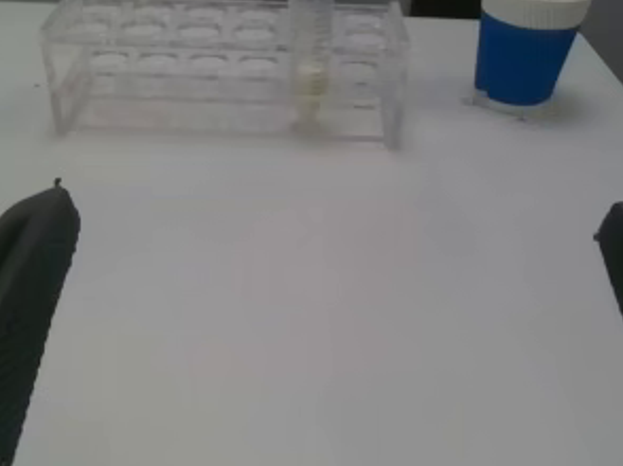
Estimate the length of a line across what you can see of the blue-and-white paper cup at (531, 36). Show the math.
Actual size ≈ 6.6 cm
Edges: (479, 32), (574, 40)
Apparent size = √((574 − 479)² + (40 − 32)²) = 95 px
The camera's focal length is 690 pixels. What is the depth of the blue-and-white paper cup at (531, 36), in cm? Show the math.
Distance = focal length × actual size / apparent size = 690 × 6.6 / 95 = 47.9 cm
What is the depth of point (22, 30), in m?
0.616
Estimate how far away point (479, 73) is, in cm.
52.4
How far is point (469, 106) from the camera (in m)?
0.522
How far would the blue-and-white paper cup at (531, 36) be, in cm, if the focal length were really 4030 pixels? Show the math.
Distance = focal length × actual size / apparent size = 4030 × 6.6 / 95 = 280.0 cm
